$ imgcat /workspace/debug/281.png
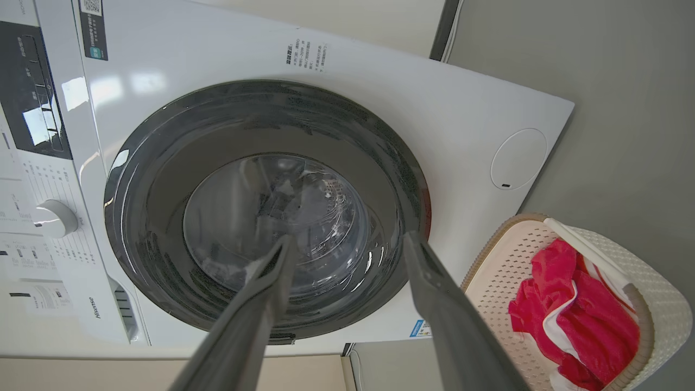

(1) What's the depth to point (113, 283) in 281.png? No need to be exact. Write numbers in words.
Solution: Fifteen inches
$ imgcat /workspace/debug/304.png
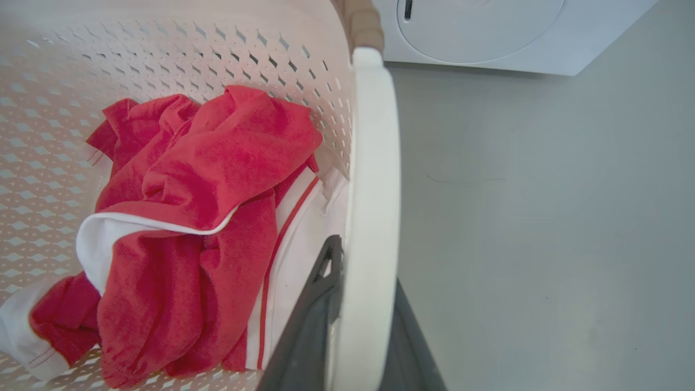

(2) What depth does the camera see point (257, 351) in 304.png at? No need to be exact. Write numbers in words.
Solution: Seven inches
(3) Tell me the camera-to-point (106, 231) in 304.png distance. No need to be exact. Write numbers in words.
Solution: Five inches
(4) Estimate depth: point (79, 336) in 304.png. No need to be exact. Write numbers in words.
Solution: Six inches
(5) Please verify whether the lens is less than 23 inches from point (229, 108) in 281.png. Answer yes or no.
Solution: Yes
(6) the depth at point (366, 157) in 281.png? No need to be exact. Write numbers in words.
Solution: Twelve inches
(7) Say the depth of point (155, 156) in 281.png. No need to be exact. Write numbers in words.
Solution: Eleven inches
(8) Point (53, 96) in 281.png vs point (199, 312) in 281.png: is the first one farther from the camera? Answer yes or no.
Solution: No
